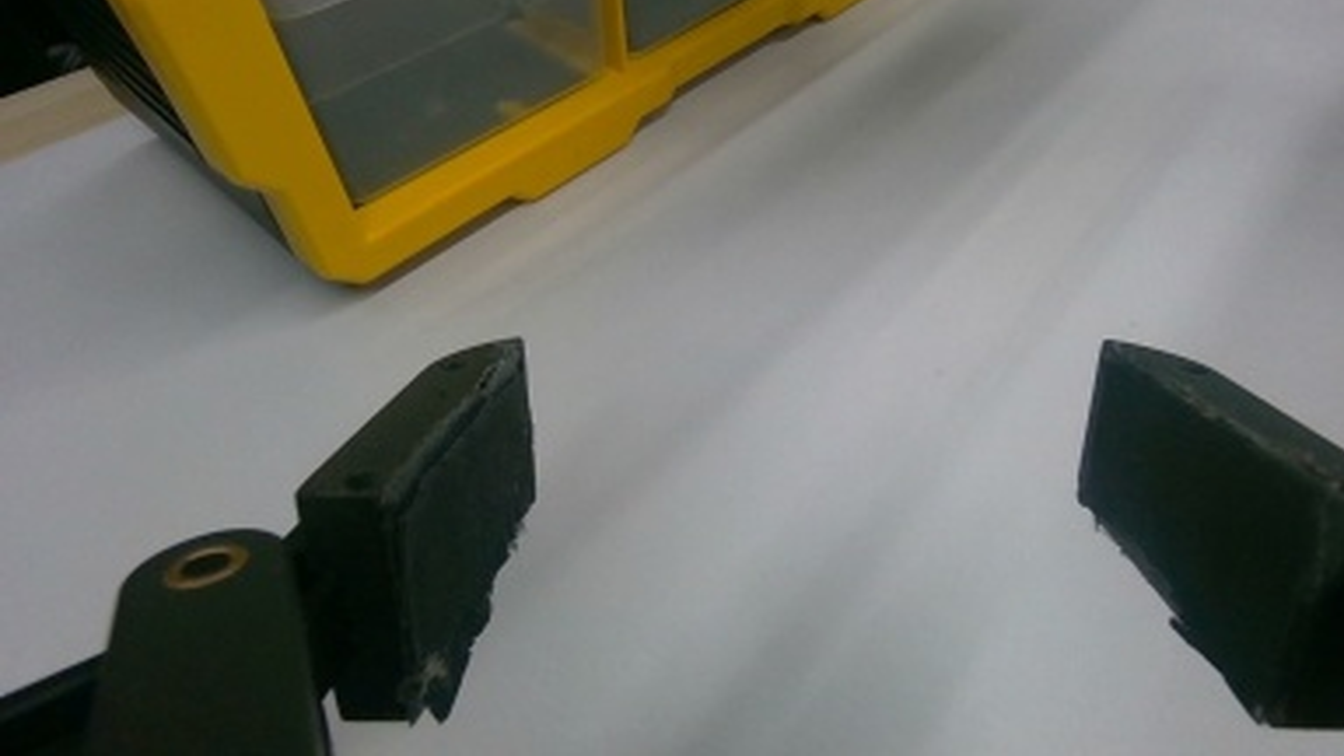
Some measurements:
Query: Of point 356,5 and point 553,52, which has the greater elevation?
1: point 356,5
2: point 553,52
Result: 1
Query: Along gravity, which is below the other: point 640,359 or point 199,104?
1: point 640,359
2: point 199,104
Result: 1
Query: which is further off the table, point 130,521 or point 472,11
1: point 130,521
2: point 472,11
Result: 2
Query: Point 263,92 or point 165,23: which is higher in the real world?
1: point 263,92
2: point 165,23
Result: 2
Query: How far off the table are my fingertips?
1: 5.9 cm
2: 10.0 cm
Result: 2
